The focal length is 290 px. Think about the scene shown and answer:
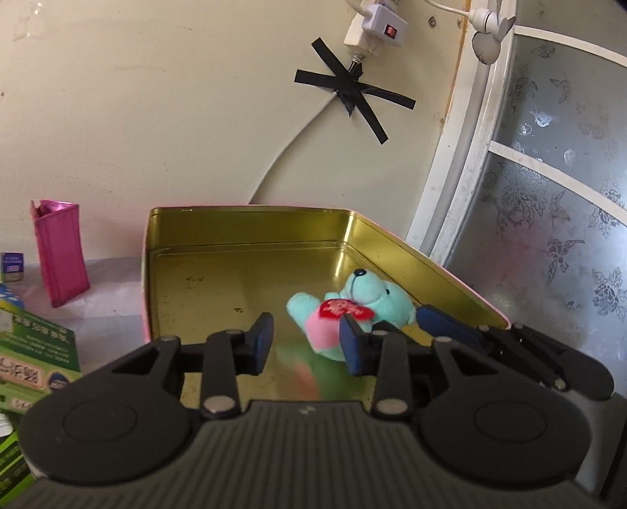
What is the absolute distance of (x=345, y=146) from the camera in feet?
1.368

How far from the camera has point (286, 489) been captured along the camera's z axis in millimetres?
37

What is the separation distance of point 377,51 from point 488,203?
0.353 meters

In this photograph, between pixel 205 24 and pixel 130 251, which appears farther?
pixel 130 251

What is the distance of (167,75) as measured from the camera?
25.3 centimetres

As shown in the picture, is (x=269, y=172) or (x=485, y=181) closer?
(x=269, y=172)

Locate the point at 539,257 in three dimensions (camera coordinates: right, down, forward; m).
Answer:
(0.416, 0.011, 0.395)

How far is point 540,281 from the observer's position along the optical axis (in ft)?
1.293

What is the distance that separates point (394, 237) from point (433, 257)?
273 mm

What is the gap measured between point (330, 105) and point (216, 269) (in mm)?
267

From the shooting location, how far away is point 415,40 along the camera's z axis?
36.8cm

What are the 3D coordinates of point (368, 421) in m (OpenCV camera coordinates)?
(0.014, 0.037, 0.055)

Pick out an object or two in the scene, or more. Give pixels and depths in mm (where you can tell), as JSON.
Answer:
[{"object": "tin", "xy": [251, 224], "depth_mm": 386}, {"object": "red heart", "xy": [344, 309]}, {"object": "pink carton", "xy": [61, 252], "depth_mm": 206}]

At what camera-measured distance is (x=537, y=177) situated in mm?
383

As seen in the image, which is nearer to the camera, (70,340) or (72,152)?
(70,340)

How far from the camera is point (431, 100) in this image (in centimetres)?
45.0

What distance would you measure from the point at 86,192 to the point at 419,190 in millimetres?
568

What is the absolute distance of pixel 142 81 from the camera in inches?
9.55
